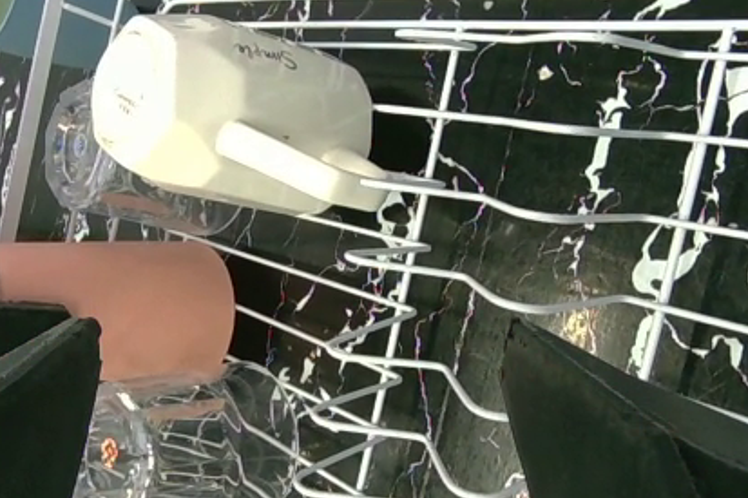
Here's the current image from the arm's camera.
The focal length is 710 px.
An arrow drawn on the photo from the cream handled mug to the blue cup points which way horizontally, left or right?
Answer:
Left
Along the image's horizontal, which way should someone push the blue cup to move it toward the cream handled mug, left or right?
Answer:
Right
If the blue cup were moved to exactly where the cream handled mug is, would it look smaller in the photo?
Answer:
No
